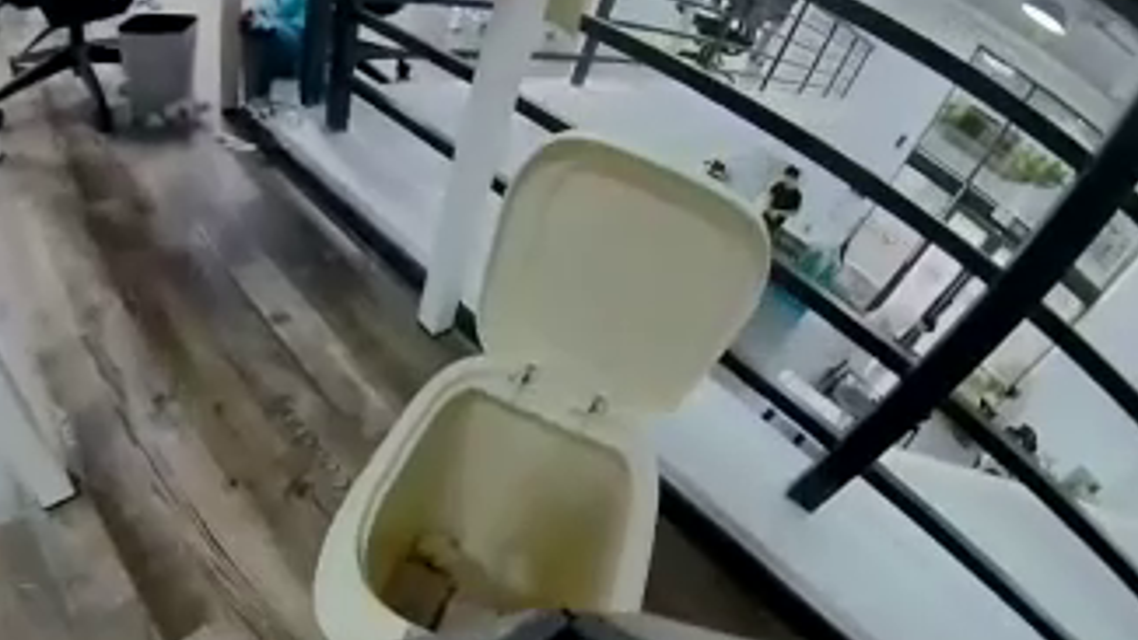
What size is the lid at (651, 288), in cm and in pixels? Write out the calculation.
Actual span ≈ 18.8 cm
Edges: (497, 227), (741, 324)
Span in pixels = √((741 − 497)² + (324 − 227)²) = 263 px
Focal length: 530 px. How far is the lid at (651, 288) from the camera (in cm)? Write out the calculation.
Depth = focal length × actual span / span in pixels = 530 × 18.8 / 263 = 37.9 cm
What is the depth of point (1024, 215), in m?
5.071
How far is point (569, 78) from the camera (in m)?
2.271
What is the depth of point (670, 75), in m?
0.720
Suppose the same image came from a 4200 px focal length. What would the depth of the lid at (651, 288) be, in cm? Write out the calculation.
Depth = focal length × actual span / span in pixels = 4200 × 18.8 / 263 = 300.2 cm
